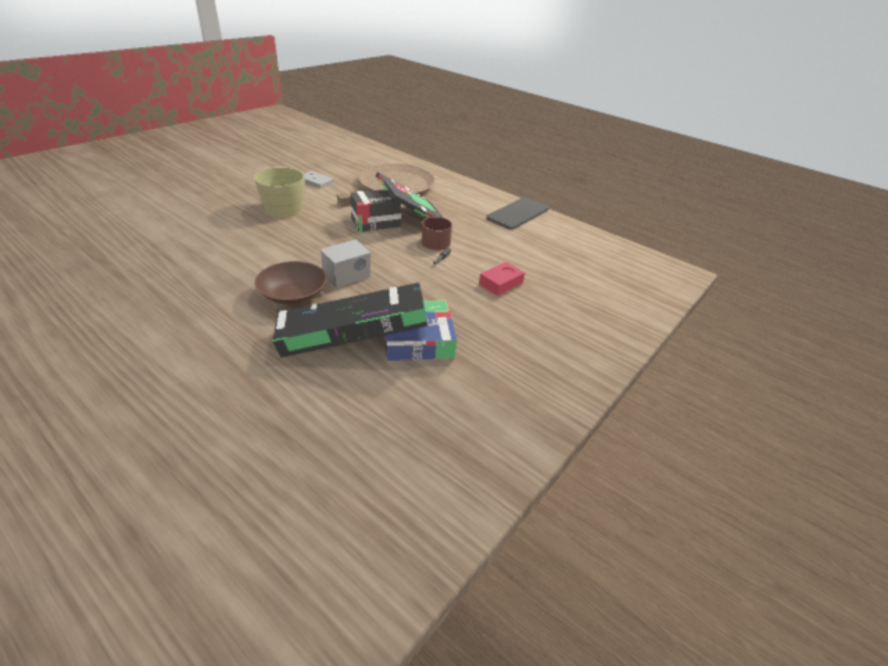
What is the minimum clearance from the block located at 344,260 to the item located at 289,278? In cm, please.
approx. 1.2 cm
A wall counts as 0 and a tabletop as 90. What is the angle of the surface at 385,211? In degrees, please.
approx. 0 degrees
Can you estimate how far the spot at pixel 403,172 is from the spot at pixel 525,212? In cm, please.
approx. 32.8 cm
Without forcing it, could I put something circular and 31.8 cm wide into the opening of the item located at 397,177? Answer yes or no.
no
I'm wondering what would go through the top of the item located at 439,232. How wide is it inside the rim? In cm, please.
approx. 5.5 cm
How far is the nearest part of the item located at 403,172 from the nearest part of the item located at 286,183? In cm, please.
approx. 14.4 cm
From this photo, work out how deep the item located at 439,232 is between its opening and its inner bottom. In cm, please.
approx. 3.4 cm
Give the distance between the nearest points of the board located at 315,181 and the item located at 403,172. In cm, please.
approx. 5.7 cm
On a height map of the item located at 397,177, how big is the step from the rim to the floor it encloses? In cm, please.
approx. 1.3 cm
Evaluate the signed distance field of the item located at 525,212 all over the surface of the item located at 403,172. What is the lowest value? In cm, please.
approx. 15.5 cm
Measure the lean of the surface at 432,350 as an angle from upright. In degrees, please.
approx. 0 degrees
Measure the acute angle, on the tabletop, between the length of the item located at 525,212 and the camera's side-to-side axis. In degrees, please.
approx. 49 degrees
